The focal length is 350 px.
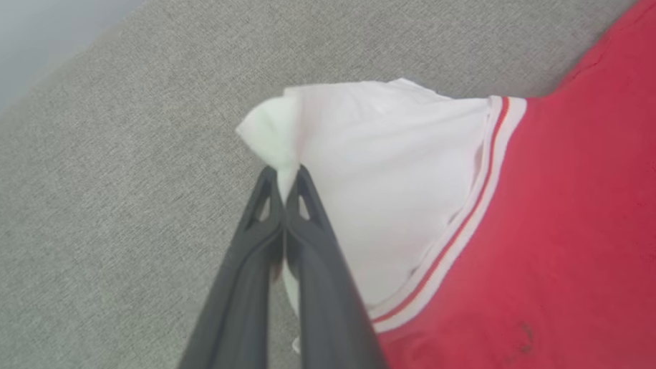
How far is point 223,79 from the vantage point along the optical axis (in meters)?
0.214

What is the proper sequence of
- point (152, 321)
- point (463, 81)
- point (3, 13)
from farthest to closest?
1. point (3, 13)
2. point (463, 81)
3. point (152, 321)

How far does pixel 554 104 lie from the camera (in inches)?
7.97

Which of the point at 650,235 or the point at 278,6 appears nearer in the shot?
the point at 650,235

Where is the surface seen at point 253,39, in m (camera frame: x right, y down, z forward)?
(-0.049, -0.096, 0.221)

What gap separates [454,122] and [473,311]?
0.320 feet

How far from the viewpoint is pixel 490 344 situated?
0.178 meters

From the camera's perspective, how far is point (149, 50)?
225 mm

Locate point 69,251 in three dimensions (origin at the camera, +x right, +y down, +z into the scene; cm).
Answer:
(-14.9, 3.9, 19.1)

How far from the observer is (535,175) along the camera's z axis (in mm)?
195

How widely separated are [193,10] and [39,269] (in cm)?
19.3

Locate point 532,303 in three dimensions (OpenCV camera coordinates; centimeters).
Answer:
(10.0, 5.8, 18.3)

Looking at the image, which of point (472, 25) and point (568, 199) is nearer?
point (568, 199)

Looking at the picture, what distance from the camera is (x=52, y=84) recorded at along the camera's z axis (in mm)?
225

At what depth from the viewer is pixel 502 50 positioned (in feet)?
0.696

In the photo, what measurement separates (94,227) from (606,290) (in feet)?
0.903

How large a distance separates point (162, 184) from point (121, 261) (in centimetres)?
4.7

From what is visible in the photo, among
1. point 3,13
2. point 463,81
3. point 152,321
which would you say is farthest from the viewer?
point 3,13

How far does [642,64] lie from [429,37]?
0.127m

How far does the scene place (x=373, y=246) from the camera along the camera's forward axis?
181 mm

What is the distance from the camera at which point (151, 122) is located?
210 millimetres
